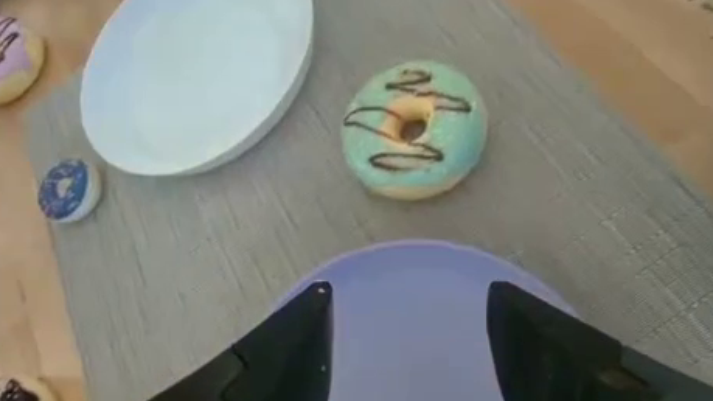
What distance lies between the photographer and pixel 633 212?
254 millimetres

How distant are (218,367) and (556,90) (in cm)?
27.7

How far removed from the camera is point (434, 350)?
258 mm

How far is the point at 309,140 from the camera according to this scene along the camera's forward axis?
1.117ft

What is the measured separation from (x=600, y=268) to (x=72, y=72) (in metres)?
0.453

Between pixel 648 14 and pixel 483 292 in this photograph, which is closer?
pixel 483 292

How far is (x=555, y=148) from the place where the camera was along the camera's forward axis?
0.921 ft

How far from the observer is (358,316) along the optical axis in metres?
0.276

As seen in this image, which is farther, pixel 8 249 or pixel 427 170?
pixel 8 249

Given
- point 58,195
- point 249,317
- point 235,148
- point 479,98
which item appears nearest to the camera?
point 479,98

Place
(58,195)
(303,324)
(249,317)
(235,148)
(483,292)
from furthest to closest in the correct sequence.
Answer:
1. (58,195)
2. (235,148)
3. (249,317)
4. (483,292)
5. (303,324)

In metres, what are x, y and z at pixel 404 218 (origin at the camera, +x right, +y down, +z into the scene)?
(0.028, 0.011, 0.296)

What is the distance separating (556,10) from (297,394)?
1.024 ft

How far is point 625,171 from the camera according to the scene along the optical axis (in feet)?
0.862

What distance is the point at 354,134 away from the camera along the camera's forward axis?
0.295 metres

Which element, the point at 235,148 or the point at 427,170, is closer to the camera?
the point at 427,170

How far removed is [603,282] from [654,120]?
9.4cm

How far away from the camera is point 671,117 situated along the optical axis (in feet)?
0.870

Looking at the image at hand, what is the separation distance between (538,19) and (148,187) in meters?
0.291

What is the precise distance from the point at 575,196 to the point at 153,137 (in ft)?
0.969

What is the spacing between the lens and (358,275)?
0.276m

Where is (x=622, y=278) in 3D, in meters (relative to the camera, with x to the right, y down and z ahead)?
(0.132, 0.039, 0.244)

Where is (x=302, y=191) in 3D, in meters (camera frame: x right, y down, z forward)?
(-0.035, -0.005, 0.328)
